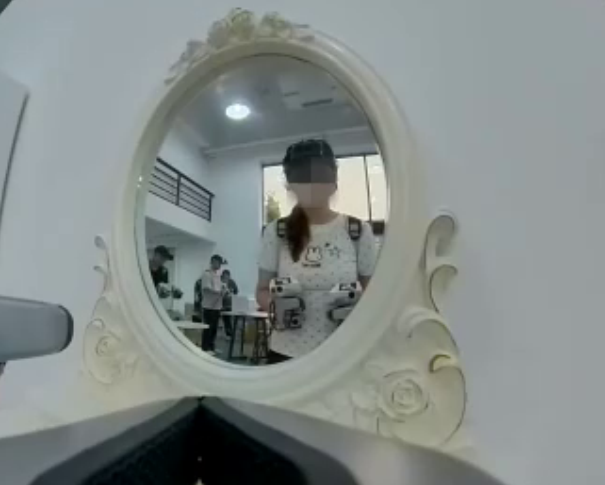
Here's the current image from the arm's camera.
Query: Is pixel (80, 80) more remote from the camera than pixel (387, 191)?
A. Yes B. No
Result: A.
